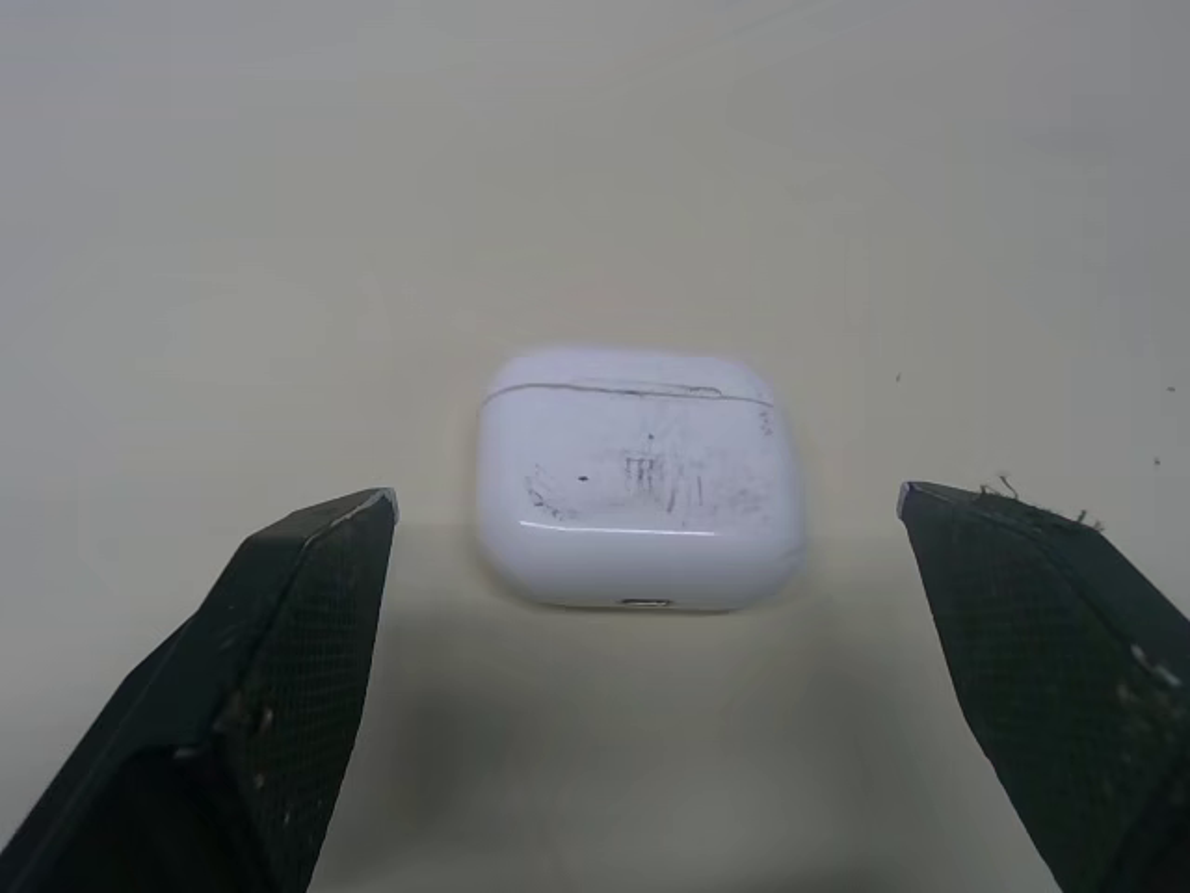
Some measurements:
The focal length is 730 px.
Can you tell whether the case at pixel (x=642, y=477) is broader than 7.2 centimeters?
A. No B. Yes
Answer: A
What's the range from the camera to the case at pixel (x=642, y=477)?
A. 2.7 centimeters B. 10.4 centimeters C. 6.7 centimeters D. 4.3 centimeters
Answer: B
